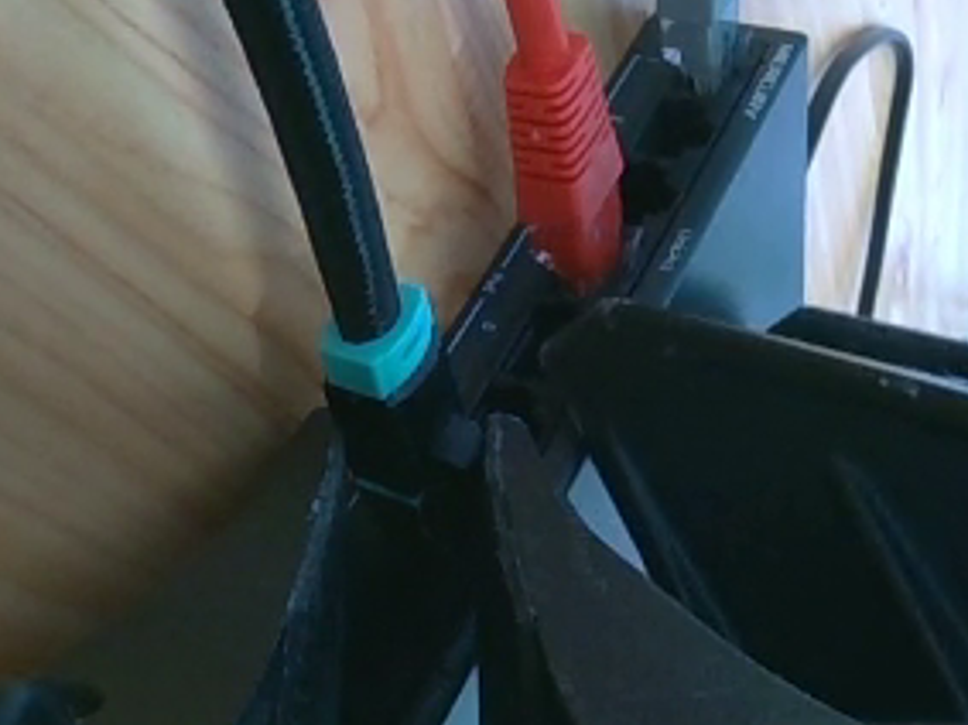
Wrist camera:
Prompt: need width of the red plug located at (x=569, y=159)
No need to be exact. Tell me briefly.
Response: Something like 14 millimetres.

